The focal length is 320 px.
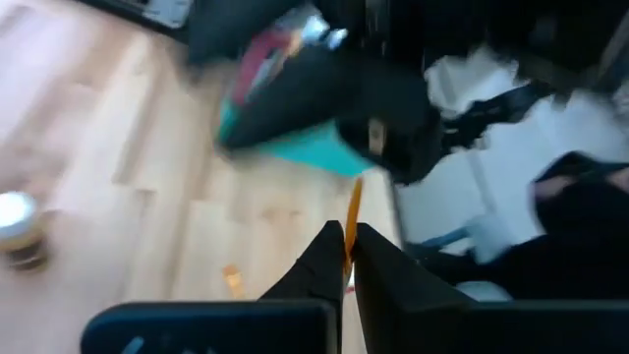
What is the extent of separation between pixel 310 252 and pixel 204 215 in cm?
33.3

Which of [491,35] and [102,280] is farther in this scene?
[102,280]

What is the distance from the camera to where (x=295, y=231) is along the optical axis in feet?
1.425

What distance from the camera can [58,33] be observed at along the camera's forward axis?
0.417 meters

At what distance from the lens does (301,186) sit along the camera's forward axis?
0.479 meters

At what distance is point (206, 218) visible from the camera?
15.16 inches

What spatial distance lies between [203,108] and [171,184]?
0.137 m

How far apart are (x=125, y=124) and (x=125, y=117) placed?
0.43 inches

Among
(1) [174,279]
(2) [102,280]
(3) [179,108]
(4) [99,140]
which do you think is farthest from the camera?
(3) [179,108]

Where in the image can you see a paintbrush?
(351, 212)

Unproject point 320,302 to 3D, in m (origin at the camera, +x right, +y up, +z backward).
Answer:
(0.000, -0.014, -0.037)

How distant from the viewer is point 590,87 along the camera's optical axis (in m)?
0.099

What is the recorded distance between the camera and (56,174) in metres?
0.331

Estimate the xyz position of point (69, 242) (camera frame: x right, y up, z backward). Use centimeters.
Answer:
(-24.1, -6.1, -30.6)

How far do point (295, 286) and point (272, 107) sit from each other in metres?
0.061

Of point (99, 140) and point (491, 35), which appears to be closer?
point (491, 35)

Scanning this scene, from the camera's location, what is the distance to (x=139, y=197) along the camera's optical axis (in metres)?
0.360

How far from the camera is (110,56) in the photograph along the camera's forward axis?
1.434ft
